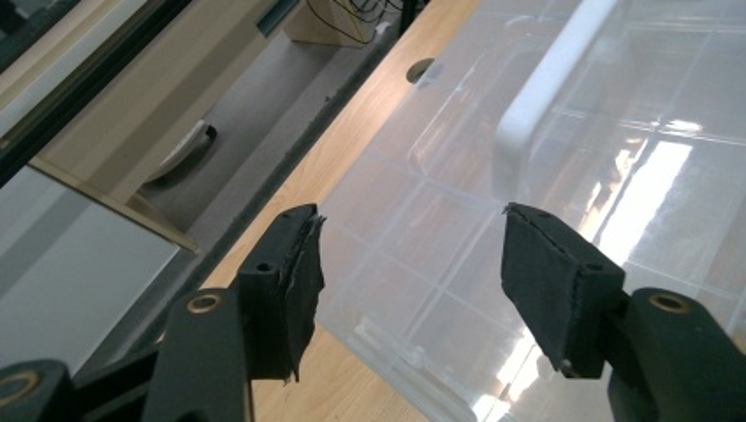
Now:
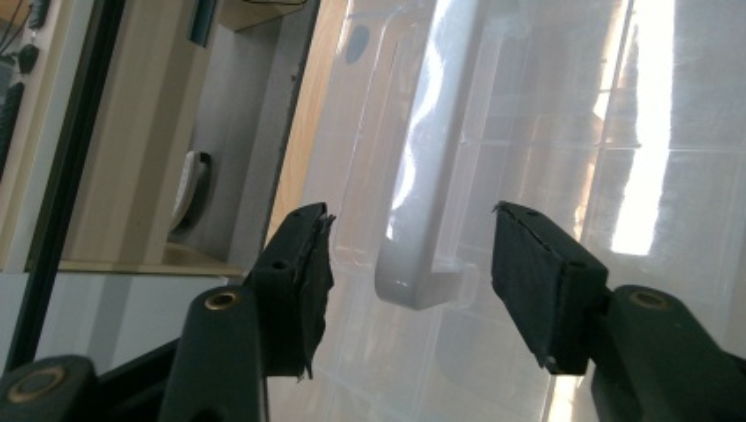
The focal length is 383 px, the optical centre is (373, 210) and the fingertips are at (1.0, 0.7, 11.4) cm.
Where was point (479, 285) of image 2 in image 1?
[481, 291]
